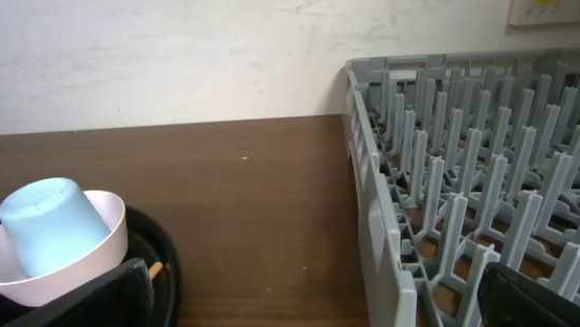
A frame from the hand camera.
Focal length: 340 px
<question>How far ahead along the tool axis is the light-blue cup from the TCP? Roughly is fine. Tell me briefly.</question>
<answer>About 167 millimetres.</answer>
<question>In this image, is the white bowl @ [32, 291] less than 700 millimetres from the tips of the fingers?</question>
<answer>Yes.</answer>
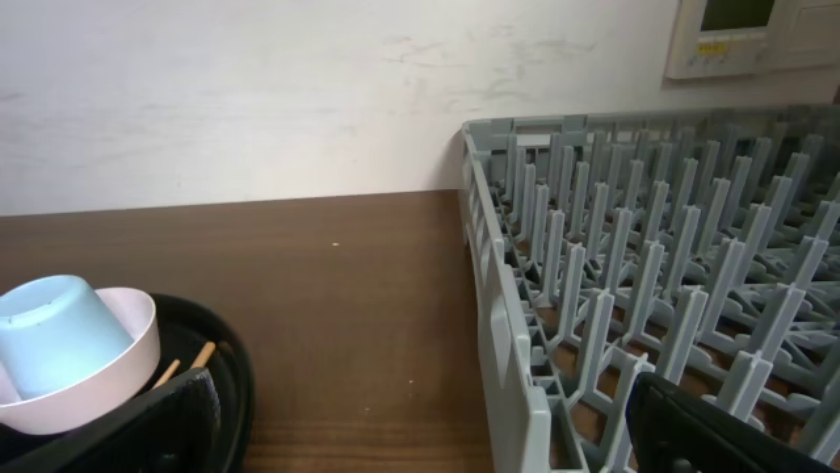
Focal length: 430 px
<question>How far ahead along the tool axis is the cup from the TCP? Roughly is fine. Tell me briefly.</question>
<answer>About 157 millimetres.</answer>
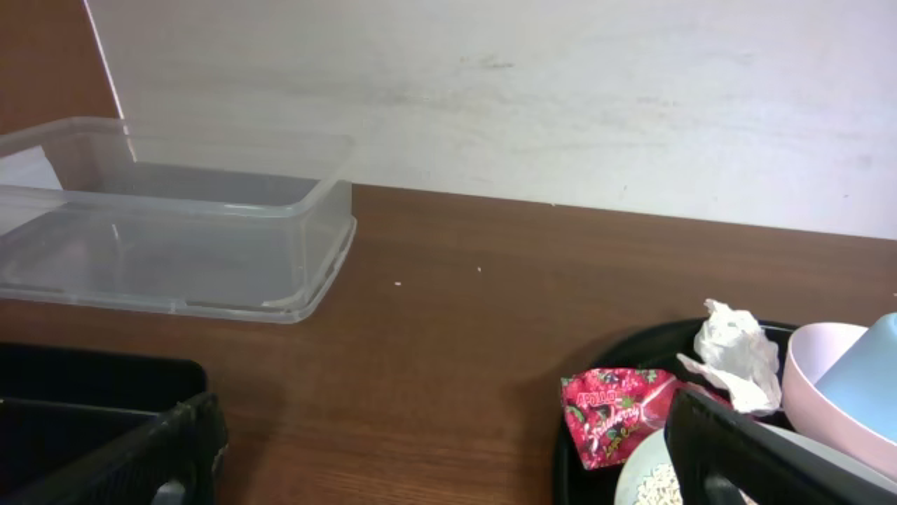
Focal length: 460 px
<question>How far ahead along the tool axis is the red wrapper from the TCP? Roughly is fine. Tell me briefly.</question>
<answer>About 157 millimetres.</answer>
